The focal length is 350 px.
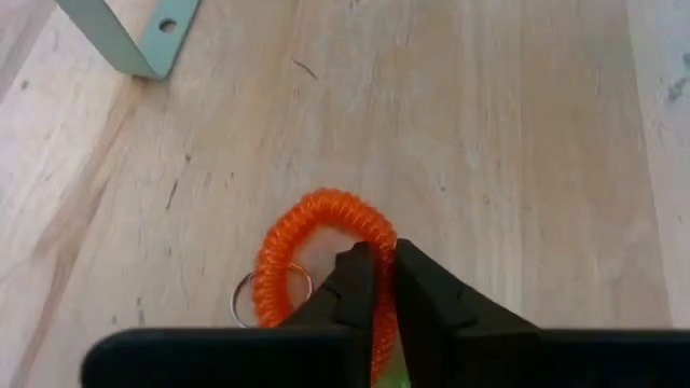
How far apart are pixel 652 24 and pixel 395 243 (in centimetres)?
12.4

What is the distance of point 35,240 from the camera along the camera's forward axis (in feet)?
0.360

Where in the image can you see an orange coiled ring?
(322, 253)

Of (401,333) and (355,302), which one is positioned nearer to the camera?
(355,302)

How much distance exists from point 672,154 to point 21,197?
0.213m

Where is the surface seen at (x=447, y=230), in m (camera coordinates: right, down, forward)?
(0.032, 0.011, 0.109)

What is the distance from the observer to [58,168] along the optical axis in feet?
0.380

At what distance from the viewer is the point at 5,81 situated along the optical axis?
0.123 metres

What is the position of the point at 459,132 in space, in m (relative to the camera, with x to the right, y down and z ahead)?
(0.039, -0.022, 0.118)

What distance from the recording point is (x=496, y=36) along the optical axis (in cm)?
12.7

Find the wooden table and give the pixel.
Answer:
(518, 162)

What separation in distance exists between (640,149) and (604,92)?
0.023 metres

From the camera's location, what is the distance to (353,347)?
3.4 centimetres

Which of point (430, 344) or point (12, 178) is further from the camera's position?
point (12, 178)

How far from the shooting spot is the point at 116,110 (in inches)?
4.79

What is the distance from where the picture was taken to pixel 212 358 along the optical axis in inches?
1.35

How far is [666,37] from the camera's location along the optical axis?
0.397 feet

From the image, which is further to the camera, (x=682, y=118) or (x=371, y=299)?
(x=682, y=118)
